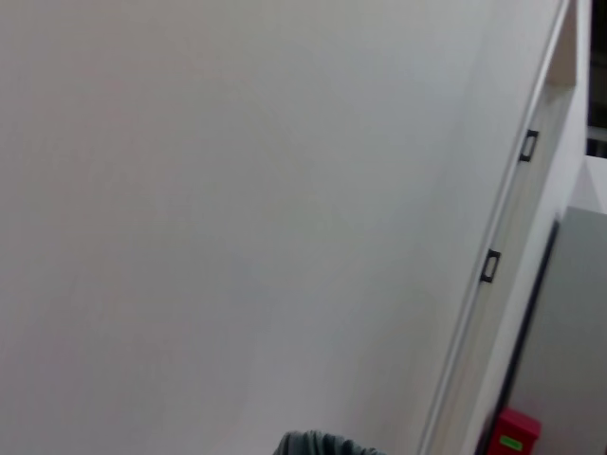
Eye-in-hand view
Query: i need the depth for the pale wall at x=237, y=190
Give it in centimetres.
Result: Approx. 43.5 cm
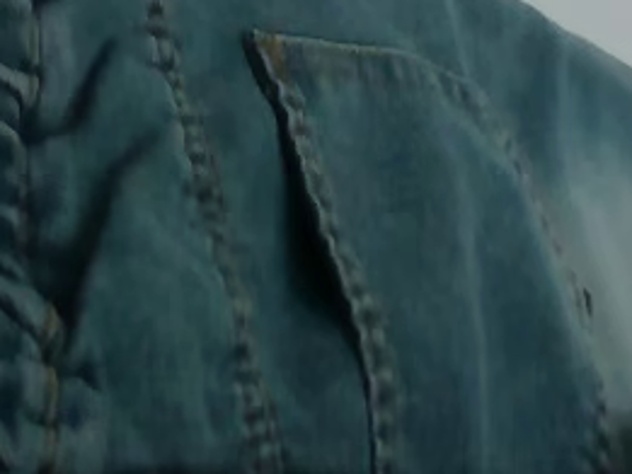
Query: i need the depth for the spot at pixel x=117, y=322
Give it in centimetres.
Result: Approx. 24.4 cm
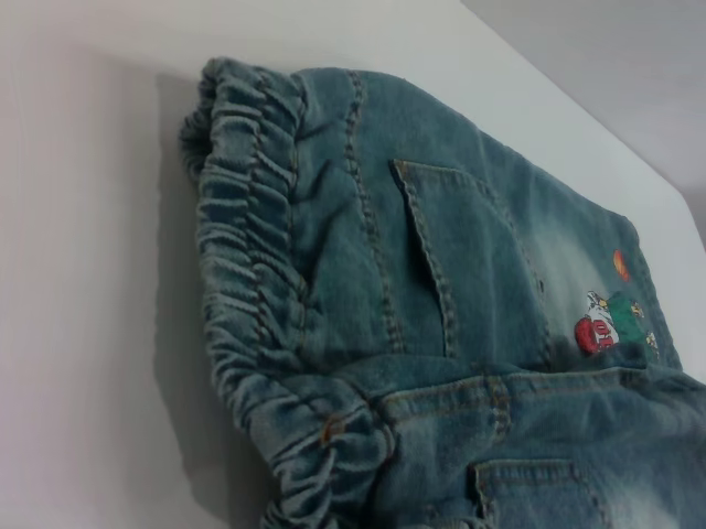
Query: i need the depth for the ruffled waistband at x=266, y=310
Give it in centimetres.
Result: Approx. 22.1 cm
